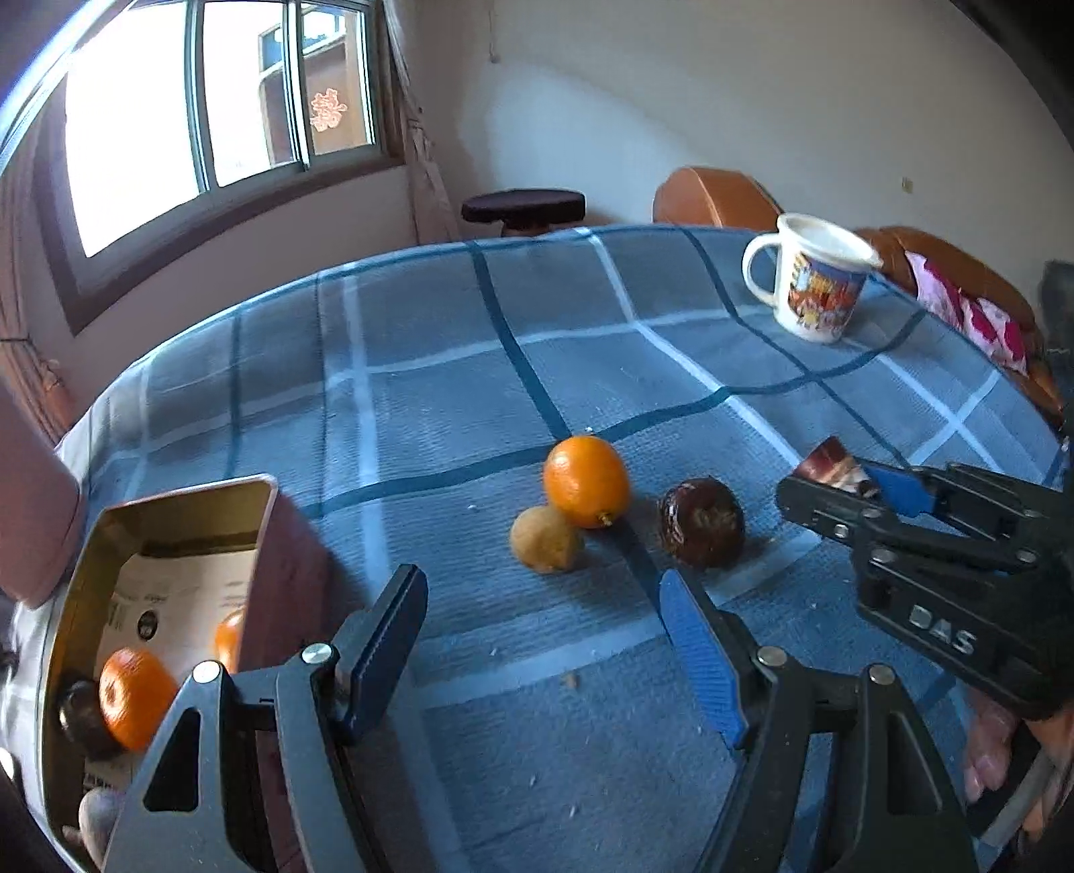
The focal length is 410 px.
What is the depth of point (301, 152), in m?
1.099
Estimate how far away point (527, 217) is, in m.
1.722
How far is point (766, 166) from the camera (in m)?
1.621
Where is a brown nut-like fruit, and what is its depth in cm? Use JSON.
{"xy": [703, 522], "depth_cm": 15.0}
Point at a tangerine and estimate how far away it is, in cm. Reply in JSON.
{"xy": [587, 483], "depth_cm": 16.2}
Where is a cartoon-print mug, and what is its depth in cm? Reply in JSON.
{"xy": [825, 264], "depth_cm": 24.4}
